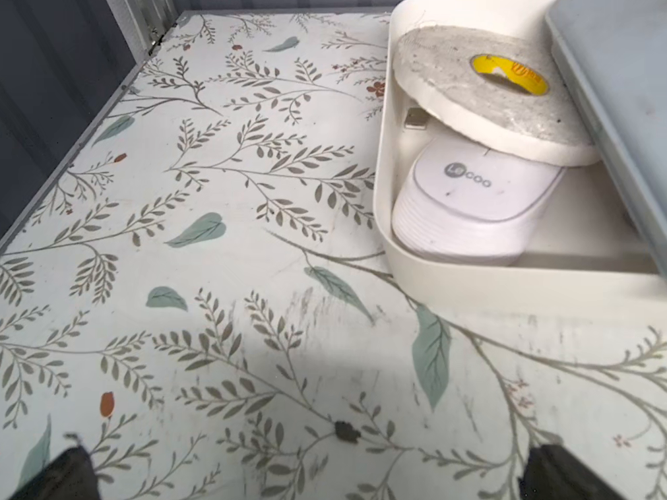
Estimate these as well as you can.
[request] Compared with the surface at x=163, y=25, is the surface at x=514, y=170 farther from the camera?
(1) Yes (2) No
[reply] (2) No
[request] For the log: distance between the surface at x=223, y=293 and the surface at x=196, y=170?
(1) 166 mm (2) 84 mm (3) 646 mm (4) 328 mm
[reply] (2) 84 mm
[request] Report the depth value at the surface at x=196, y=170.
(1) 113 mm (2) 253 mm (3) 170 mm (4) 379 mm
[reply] (2) 253 mm
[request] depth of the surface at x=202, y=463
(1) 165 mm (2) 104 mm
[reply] (1) 165 mm
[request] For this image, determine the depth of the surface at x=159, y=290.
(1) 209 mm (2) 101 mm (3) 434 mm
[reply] (1) 209 mm
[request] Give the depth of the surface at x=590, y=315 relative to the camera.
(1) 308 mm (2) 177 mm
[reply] (2) 177 mm
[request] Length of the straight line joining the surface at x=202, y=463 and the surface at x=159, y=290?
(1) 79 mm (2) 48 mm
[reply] (1) 79 mm
